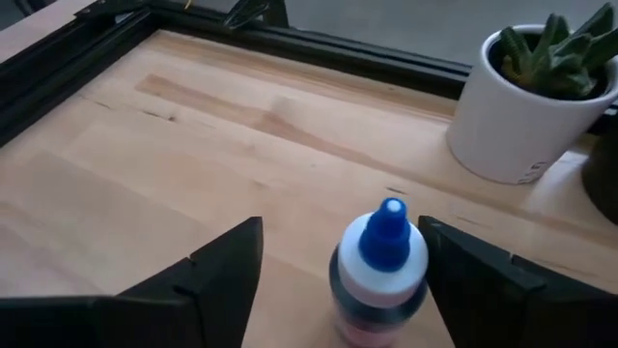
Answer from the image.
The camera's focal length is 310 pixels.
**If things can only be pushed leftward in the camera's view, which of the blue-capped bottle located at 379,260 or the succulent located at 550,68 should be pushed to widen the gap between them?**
the blue-capped bottle

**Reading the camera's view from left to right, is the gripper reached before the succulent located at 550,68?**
yes

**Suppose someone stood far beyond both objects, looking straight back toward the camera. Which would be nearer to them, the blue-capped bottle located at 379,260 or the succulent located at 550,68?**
the succulent

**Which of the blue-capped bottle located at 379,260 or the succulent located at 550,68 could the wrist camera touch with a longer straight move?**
the succulent

